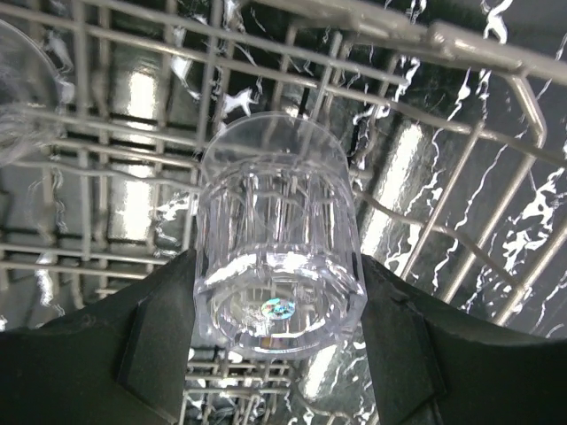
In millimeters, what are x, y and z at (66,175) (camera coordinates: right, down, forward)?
(-124, -23, 195)

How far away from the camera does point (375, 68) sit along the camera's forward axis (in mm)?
195

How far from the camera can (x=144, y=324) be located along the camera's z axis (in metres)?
0.08

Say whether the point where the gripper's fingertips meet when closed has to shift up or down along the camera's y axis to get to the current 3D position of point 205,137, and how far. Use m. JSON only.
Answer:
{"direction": "up", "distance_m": 0.064}

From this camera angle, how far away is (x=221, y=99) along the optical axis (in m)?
0.19

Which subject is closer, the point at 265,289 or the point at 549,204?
the point at 265,289

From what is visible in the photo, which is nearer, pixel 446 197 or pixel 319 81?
pixel 319 81

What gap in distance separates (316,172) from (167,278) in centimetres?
6.6

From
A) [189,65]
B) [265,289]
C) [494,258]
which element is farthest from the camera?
[494,258]

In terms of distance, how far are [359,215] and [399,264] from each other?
0.202 feet

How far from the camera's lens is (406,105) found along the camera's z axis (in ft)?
0.69

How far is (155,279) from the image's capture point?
0.346ft

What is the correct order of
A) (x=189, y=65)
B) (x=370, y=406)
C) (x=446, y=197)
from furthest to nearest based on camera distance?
(x=370, y=406), (x=446, y=197), (x=189, y=65)

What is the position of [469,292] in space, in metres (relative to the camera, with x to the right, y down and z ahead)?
(0.163, 0.068, 0.302)

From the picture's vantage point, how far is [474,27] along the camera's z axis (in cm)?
19.4

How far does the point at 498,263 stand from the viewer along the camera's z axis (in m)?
0.29

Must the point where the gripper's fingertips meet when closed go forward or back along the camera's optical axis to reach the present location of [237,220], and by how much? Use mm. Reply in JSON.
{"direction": "back", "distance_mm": 25}

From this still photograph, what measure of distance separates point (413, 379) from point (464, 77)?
0.636 feet

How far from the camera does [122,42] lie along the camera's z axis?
0.545ft

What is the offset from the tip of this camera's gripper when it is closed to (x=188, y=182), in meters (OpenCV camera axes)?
(-0.057, -0.039, 0.060)

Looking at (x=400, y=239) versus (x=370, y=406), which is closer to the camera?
(x=400, y=239)

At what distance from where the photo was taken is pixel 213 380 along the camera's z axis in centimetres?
30.1

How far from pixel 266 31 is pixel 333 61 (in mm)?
39

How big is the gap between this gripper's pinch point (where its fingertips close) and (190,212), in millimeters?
94

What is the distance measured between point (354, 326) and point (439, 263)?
18.0 centimetres

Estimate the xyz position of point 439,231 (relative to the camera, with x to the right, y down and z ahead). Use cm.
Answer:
(11.9, 1.2, 26.3)

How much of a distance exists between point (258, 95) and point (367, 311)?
13.0 centimetres
